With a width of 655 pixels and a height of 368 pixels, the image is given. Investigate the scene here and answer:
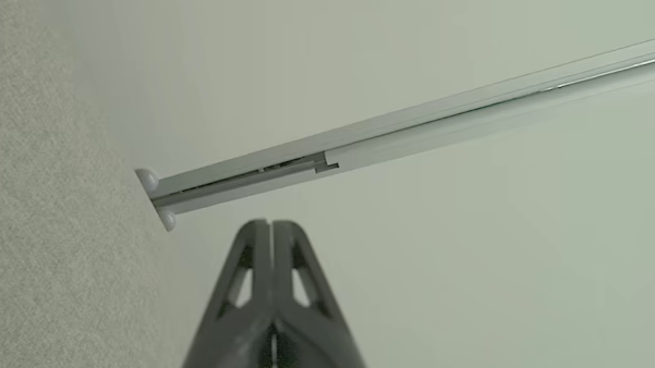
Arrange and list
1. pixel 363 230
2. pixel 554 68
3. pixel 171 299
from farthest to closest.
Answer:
pixel 363 230, pixel 554 68, pixel 171 299

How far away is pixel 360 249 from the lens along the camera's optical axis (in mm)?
836

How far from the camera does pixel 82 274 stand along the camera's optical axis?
270 mm

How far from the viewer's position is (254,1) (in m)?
0.624

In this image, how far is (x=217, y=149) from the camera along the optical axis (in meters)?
0.730

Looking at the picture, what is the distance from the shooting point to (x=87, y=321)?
0.862 feet

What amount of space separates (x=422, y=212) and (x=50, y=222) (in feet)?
2.012

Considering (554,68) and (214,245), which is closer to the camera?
(554,68)

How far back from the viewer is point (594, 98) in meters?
0.700

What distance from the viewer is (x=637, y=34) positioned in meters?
0.653

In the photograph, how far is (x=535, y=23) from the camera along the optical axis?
0.654 metres

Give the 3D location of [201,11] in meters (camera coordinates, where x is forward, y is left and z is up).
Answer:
(0.627, 0.152, 0.207)

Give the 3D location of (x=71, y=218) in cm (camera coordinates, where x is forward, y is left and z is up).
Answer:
(27.5, 13.6, -1.9)

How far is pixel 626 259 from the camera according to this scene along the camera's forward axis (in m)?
0.847

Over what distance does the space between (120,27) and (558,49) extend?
537mm

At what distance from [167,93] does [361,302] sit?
18.01 inches

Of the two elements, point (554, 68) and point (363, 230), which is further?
point (363, 230)

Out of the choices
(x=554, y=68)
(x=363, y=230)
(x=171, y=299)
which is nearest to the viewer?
(x=171, y=299)

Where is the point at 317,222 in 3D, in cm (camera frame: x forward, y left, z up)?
(80.3, 1.6, -5.8)

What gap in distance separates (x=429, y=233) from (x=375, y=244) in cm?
8.2

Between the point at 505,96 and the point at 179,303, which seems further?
the point at 505,96

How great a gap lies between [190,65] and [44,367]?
1.635 feet

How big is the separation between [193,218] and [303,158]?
0.630 feet
